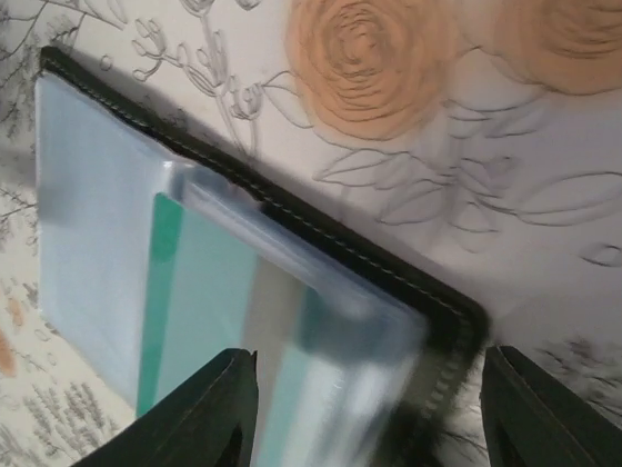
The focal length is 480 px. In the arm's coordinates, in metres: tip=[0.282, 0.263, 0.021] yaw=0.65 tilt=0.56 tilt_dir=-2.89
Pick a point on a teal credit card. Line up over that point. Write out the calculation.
Teal credit card: pixel (227, 302)
Going straight down, the gripper lands at: (383, 366)
Offset right in the image ≈ -0.041 m
Offset up in the image ≈ 0.006 m
Image right, in the arm's axes = (cos(yaw), sin(yaw)) = (cos(0.65), sin(0.65)) = (0.796, 0.605)
Image up, in the arm's axes = (-sin(yaw), cos(yaw)) = (-0.605, 0.796)
Move = offset right × image right + offset up × image up = -0.041 × (0.796, 0.605) + 0.006 × (-0.605, 0.796) = (-0.036, -0.020) m
Target = tip + move = (0.282, 0.263) + (-0.036, -0.020) = (0.246, 0.243) m
Length of the move = √((-0.036)² + (-0.020)²) = 0.041 m
Lined up to begin with (within 0.02 m)? 0.041 ≥ 0.02, so no
